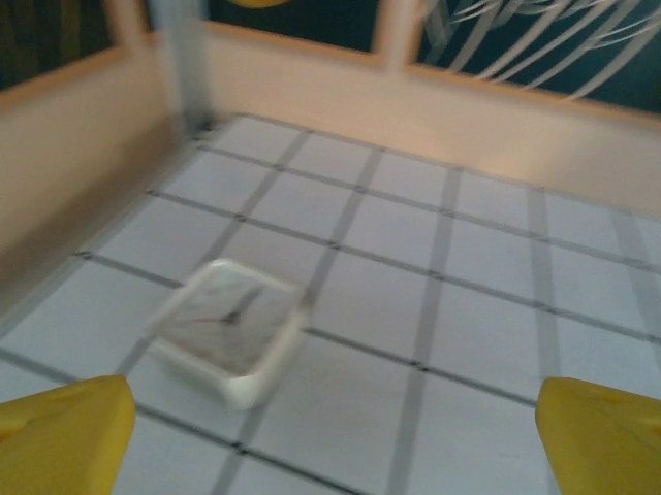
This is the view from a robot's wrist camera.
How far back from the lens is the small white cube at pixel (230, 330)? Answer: Its depth is about 10.8in.
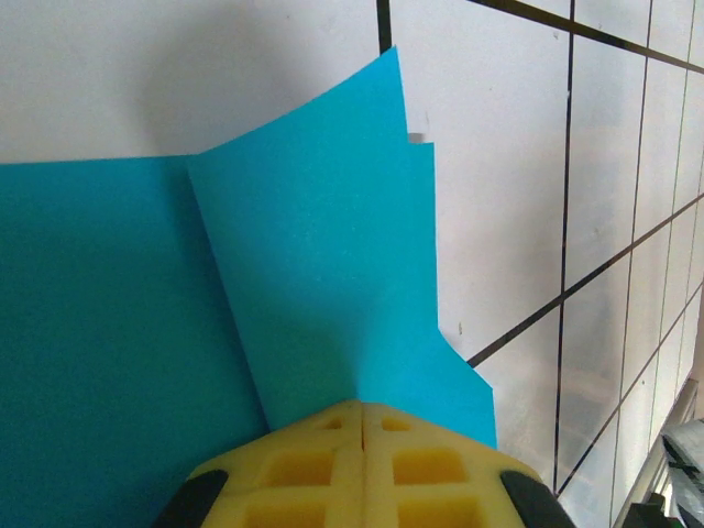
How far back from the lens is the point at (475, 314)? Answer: Its depth is about 5.1in.
